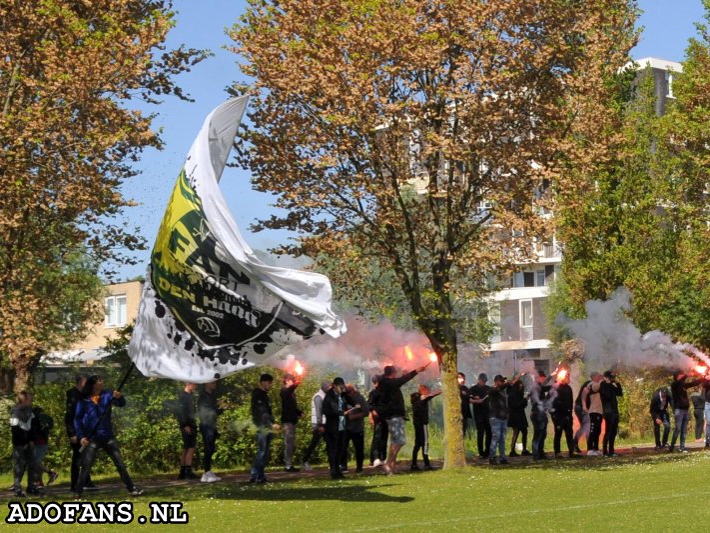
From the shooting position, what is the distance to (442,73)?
24954 mm

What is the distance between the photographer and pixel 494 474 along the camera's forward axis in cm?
2462

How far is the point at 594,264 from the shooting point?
4399 cm

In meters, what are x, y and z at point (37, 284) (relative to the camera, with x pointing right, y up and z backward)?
(-6.92, -0.39, -27.74)

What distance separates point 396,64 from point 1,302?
8638 mm

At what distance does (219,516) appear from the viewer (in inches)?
694

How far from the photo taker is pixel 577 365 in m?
43.7

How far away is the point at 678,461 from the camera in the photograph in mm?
27407

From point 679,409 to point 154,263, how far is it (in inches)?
697

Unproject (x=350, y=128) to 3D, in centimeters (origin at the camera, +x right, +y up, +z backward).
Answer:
(-10, 273, -2513)

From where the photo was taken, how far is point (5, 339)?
22588 mm

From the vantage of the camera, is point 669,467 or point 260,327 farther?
point 669,467

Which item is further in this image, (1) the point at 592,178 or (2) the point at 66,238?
(1) the point at 592,178

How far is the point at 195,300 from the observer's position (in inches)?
663

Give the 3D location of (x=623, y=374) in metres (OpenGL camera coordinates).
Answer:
(8.88, -3.57, -41.92)

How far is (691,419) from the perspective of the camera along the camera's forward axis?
44146 mm

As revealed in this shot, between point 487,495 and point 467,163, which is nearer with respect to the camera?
point 487,495

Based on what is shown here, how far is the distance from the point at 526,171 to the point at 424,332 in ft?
13.1

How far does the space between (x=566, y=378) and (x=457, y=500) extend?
11961 mm

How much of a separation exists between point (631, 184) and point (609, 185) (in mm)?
880

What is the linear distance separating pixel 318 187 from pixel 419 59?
11.6ft

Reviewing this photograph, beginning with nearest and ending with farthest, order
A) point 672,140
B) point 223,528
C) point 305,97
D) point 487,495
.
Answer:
point 223,528 < point 487,495 < point 305,97 < point 672,140

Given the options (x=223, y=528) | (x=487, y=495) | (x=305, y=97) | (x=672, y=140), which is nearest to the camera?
(x=223, y=528)
